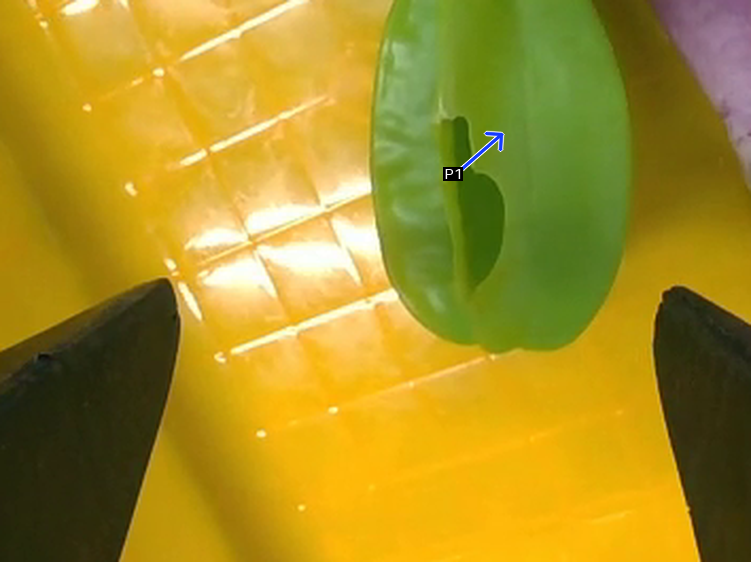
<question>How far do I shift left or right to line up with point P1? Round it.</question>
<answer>Something like 2 cm right.</answer>
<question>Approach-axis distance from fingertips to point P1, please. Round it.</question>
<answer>Roughly 4 cm.</answer>
